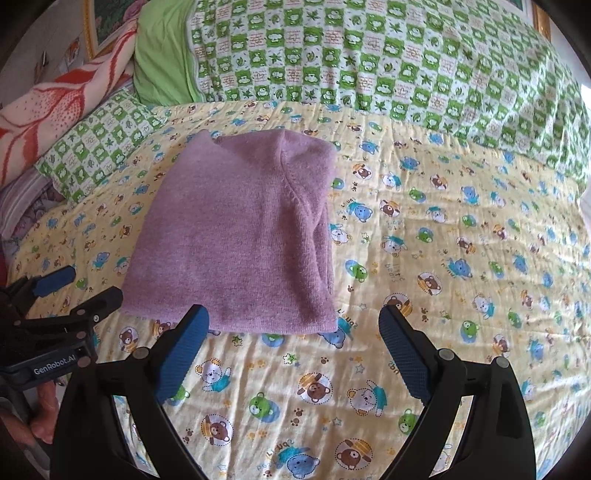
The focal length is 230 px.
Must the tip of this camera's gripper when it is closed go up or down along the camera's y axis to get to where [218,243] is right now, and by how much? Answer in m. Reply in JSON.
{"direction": "up", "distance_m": 0.037}

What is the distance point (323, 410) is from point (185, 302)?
16.4 cm

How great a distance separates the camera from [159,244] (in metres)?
0.226

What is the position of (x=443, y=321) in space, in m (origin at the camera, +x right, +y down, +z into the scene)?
(0.161, 0.083, 0.195)

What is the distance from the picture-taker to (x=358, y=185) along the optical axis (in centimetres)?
34.0

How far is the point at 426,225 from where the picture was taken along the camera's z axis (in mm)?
291

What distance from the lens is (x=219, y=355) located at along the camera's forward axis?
197 millimetres

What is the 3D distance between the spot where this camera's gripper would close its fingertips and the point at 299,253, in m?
0.081

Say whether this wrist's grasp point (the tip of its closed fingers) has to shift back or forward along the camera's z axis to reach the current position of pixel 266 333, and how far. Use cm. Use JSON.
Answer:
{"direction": "forward", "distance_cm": 6.7}

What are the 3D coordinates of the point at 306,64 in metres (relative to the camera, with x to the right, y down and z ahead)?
(0.030, -0.388, 0.382)

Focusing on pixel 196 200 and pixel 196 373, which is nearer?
pixel 196 373

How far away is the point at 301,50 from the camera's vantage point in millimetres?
355

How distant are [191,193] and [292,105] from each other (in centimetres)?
33.6

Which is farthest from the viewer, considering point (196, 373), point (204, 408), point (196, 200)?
point (196, 200)

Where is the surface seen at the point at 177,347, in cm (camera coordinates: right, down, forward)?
(-4.6, 4.2, 7.6)

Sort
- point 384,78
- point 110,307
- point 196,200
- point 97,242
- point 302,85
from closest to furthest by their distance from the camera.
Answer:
1. point 110,307
2. point 196,200
3. point 97,242
4. point 384,78
5. point 302,85

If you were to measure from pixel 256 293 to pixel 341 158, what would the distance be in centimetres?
27.2

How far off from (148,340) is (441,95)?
2.157ft

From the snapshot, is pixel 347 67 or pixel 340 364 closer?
pixel 340 364

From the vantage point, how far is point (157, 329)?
8.28 inches

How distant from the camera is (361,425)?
0.479 feet

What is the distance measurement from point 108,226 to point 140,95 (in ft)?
1.629

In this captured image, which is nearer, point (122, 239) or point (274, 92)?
point (122, 239)

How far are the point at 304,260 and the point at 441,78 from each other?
48.2cm

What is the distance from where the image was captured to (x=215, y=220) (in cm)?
23.3

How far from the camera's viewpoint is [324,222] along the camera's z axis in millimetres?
249

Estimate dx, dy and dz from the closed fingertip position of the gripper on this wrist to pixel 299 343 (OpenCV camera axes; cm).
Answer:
(0.5, 6.2, 8.0)
